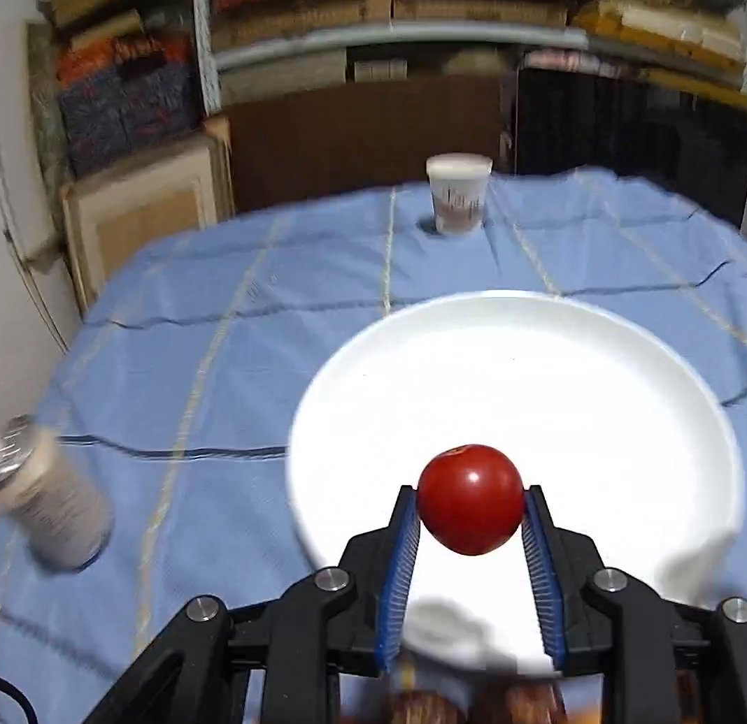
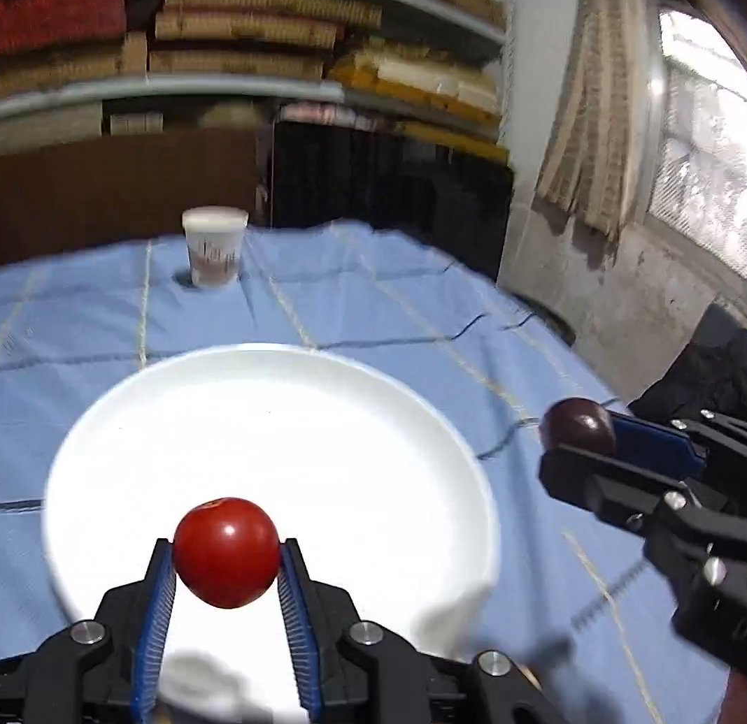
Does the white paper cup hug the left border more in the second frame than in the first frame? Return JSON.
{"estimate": "yes"}
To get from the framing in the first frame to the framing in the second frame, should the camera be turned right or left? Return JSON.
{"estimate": "right"}
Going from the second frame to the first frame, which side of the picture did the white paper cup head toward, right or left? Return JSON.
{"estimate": "right"}
